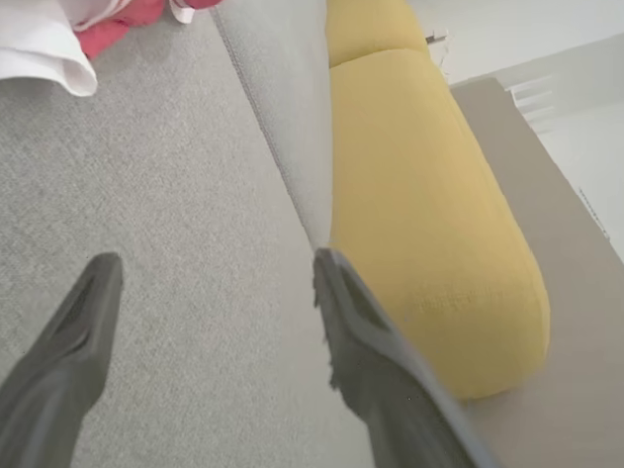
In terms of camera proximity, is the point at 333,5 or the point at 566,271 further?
the point at 333,5

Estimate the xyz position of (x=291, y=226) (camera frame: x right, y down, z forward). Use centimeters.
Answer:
(-2.2, -0.8, 48.3)

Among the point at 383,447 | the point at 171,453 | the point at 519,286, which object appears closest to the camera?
the point at 383,447

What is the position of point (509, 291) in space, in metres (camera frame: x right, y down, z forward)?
(0.313, 0.092, 0.859)

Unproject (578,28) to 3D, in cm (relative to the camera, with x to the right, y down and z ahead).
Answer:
(100.5, -79.1, 203.6)

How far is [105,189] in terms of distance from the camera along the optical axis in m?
0.199

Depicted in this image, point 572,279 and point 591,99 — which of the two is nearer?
point 572,279

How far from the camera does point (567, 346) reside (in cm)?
106.9

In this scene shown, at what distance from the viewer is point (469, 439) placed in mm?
68

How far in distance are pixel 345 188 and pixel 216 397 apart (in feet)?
2.917

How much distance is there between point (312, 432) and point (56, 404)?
363mm

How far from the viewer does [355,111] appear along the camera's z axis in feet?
4.559

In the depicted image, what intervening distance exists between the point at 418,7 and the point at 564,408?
2.382 m

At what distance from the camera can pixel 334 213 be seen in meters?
1.061

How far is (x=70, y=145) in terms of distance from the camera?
0.600 feet

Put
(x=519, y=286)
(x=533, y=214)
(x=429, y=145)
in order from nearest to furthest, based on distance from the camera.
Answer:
(x=519, y=286), (x=429, y=145), (x=533, y=214)

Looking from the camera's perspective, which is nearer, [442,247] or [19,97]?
[19,97]

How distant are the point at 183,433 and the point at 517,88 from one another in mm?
1994

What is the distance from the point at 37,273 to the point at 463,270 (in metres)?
0.793

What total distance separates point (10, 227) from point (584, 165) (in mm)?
2001

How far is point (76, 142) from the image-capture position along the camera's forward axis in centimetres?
18.7

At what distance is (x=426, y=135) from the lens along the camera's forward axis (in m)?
1.207

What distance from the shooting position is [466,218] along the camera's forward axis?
966mm
